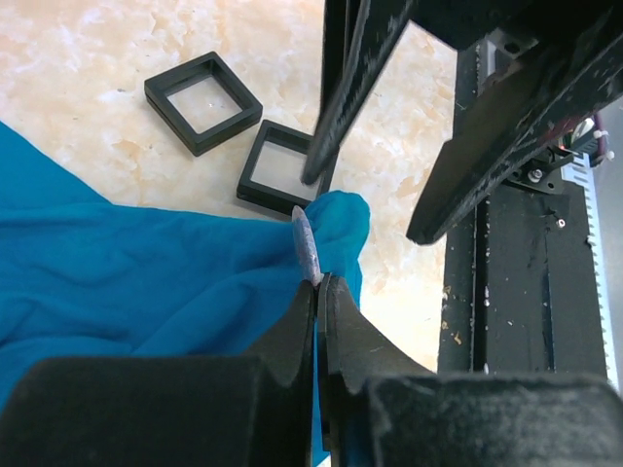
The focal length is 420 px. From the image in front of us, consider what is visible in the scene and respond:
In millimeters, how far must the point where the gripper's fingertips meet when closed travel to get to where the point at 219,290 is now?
114

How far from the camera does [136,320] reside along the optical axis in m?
0.271

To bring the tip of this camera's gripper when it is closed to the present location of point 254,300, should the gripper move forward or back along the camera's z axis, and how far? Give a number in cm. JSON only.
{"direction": "forward", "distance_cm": 9.9}

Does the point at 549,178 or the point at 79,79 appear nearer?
the point at 79,79

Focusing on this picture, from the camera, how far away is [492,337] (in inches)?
13.47

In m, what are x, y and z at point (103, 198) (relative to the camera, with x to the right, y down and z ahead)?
(-0.151, -0.025, 0.309)

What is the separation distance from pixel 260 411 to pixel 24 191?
1.083ft

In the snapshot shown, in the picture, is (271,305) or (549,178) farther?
(549,178)

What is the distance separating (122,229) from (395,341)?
0.216m

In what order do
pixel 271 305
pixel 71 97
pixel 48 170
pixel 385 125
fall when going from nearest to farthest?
pixel 271 305 → pixel 48 170 → pixel 71 97 → pixel 385 125

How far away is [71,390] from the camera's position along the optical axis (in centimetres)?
3.2

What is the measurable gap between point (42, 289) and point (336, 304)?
0.231 m

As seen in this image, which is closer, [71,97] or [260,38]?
[71,97]

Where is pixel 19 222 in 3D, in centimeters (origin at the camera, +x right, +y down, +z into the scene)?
(-18.6, -0.7, 27.2)

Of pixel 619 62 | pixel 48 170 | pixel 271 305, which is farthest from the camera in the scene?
pixel 48 170

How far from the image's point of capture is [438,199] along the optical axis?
0.491 ft

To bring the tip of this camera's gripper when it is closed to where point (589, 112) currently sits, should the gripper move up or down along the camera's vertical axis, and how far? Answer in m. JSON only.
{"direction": "up", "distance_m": 0.055}

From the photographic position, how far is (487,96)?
15.4cm

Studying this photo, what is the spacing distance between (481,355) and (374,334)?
28.5 centimetres

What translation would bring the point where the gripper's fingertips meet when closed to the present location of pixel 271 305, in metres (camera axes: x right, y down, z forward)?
(-0.028, 0.023, 0.097)

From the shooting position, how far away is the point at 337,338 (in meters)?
0.091

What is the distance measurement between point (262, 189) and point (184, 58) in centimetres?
15.4

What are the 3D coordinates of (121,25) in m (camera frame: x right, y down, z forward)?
(-0.170, -0.186, 0.379)

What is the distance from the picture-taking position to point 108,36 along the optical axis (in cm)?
37.1

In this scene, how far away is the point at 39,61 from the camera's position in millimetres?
345

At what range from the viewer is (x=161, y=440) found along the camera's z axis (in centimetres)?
3.0

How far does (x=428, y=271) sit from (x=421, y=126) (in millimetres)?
154
